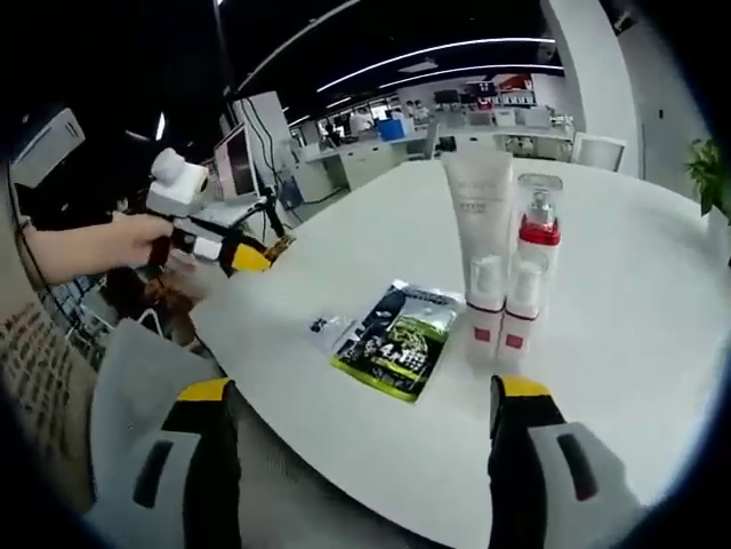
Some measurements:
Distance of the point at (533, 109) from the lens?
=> ~5.8 feet
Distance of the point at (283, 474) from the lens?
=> ~0.5 feet
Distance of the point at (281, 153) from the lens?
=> ~12.1 feet
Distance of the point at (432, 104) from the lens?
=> ~13.6 feet
